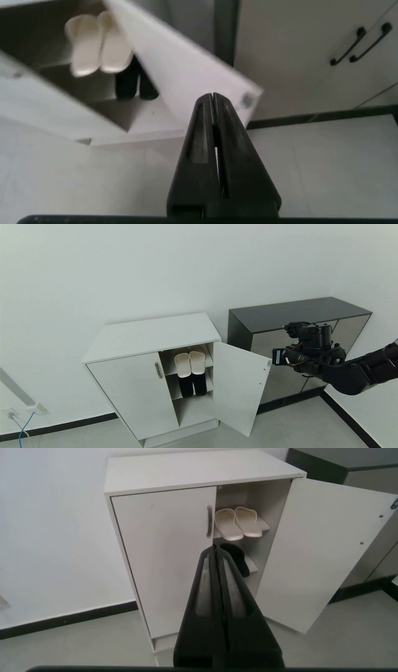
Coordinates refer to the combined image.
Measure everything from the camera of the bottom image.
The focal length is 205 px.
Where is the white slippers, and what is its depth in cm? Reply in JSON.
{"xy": [241, 521], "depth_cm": 76.9}
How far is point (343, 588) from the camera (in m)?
1.233
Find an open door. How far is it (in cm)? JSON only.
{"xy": [329, 554], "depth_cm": 68.6}
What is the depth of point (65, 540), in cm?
81.5
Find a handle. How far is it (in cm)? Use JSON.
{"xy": [210, 519], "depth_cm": 57.1}
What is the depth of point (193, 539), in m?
0.611
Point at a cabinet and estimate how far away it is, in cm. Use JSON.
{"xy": [186, 470], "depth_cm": 55.6}
